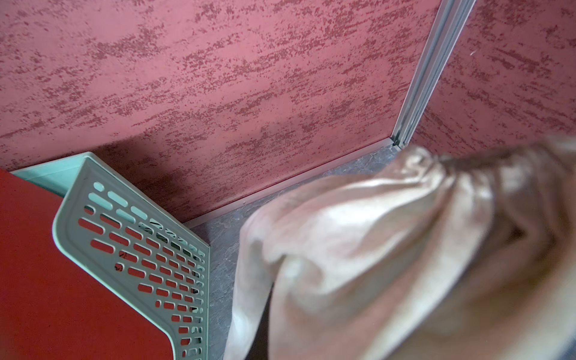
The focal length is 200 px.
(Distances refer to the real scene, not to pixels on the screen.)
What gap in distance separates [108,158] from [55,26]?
16.2 centimetres

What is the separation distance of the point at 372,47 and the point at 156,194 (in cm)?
45.8

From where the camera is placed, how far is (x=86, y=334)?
0.201m

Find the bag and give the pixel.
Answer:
(358, 249)

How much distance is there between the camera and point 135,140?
29.6 centimetres

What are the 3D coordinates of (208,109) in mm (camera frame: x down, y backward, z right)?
(-93, -303, -114)

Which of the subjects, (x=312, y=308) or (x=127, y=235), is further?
(x=127, y=235)

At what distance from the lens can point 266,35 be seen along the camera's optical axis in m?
0.262

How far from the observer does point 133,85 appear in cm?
24.6

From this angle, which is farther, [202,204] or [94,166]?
[202,204]

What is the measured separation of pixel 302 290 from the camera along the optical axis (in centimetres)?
7.3

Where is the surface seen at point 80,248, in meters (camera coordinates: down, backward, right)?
(0.056, -0.168, -0.170)

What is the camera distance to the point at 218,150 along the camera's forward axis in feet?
1.199

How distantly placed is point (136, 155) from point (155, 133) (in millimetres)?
51

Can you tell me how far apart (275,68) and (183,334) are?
37.0 cm

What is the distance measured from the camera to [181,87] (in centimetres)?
26.8

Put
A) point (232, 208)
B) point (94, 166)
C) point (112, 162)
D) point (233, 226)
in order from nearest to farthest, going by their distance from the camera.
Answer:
point (94, 166) < point (112, 162) < point (233, 226) < point (232, 208)

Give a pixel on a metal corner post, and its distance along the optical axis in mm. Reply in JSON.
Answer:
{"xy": [421, 93], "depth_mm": 423}

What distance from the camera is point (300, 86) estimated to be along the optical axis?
1.096 ft
